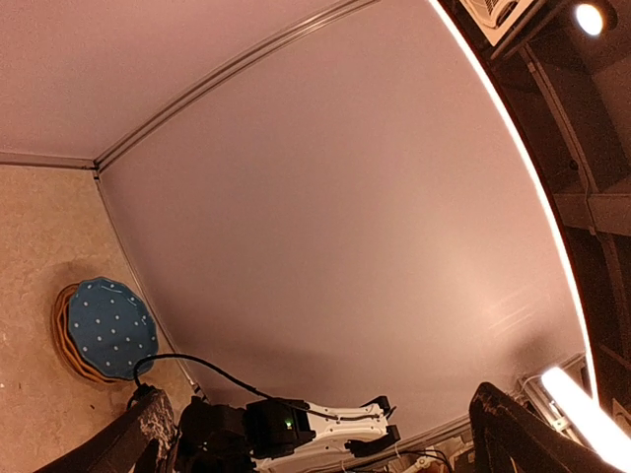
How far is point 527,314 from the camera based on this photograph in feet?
2.305

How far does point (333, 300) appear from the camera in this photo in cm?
76.2

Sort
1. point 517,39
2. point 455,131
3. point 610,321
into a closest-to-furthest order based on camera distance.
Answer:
point 455,131, point 517,39, point 610,321

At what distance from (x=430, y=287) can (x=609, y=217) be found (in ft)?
8.848

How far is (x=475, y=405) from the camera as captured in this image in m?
0.090

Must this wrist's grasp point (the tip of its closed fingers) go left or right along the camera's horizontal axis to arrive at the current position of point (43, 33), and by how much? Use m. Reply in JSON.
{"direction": "left", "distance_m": 0.396}

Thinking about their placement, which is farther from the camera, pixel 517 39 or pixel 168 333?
pixel 517 39

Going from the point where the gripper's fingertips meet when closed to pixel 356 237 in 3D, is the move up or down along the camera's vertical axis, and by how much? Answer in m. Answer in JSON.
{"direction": "up", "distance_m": 0.049}

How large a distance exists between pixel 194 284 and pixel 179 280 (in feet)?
0.139

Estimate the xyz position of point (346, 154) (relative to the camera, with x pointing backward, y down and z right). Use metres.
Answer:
(-0.730, -0.177, 0.063)

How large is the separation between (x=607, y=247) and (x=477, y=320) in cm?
279.6

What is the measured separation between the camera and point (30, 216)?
1.684 ft

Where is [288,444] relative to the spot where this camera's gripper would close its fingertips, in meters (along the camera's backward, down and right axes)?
(-0.321, 0.231, -0.040)

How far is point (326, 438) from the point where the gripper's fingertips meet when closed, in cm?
47.0

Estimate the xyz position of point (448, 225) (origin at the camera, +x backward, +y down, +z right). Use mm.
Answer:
(-713, -26, 281)

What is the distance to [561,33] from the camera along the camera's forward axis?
2.110 metres

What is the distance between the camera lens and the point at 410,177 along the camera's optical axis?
2.347ft

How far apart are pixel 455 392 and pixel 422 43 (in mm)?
822

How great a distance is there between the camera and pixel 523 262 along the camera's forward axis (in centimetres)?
69.5

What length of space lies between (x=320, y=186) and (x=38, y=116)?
1.986 feet

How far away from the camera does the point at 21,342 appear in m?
0.397

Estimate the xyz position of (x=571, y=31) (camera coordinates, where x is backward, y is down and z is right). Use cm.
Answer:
(-201.4, -173.6, 214.3)

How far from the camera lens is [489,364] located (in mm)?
725

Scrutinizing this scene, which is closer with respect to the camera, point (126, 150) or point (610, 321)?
point (126, 150)

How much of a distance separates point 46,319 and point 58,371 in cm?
9.2

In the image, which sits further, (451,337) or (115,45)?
(451,337)

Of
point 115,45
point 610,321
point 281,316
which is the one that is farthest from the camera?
point 610,321
